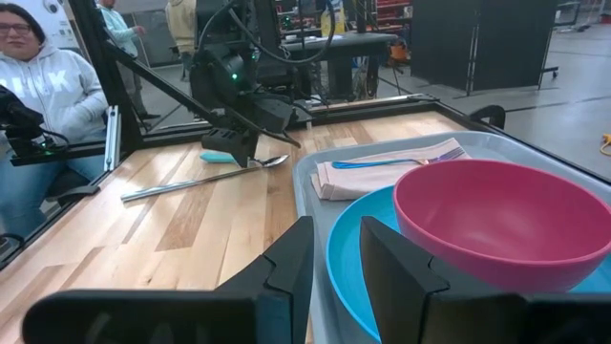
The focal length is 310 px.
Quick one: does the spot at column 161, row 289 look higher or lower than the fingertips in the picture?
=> In the picture, the spot at column 161, row 289 appears lower than the fingertips.
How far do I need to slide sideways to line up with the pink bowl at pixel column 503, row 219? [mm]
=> From here, 179 mm to the right.
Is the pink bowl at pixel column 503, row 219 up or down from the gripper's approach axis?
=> It's down in the gripper's frame.
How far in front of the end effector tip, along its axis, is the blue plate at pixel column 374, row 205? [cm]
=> 22.9 cm more.
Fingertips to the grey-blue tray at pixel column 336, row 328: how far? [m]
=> Close to 0.169 m.
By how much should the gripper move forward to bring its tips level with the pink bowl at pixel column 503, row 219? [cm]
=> It's 16.7 cm.
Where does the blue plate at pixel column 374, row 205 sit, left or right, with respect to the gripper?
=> Right, no doubt.
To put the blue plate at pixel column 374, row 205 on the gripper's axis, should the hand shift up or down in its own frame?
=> It's down in the gripper's frame.
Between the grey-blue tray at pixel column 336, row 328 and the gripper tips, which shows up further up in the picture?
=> In the picture, the gripper tips appear further up.
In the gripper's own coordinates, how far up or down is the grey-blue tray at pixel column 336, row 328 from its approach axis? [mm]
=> The gripper should go 143 mm down.
